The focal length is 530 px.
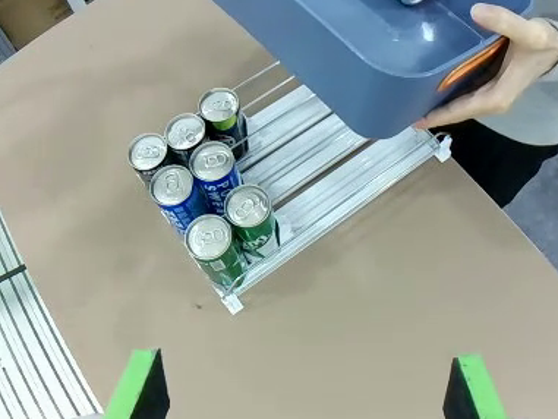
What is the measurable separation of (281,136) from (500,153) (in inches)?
15.86

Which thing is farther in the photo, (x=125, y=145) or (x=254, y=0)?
(x=125, y=145)

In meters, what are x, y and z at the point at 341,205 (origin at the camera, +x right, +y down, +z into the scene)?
(0.085, -0.005, 0.710)

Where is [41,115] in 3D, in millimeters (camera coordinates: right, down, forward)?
(-408, -162, 833)

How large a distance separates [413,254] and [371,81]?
1.151ft

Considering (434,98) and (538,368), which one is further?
(538,368)

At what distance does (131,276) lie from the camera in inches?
27.73

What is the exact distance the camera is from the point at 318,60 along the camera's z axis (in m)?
0.421

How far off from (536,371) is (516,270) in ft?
0.457

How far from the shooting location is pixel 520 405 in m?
0.586

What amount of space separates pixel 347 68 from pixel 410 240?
351 mm

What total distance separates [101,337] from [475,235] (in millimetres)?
526

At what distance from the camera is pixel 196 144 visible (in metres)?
0.631

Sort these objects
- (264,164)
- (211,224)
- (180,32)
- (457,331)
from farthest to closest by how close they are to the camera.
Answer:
(180,32)
(264,164)
(457,331)
(211,224)

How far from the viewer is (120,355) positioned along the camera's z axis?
66.0 centimetres

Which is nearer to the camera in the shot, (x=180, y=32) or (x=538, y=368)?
(x=538, y=368)

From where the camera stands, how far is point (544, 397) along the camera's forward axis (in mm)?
586

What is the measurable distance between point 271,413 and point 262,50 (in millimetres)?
557

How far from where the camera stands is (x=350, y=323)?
65.1 cm

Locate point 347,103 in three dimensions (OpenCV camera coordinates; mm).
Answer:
(57, -88, 427)

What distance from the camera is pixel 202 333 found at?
2.178ft

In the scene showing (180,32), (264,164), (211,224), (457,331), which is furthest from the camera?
(180,32)

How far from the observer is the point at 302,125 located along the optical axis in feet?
2.510
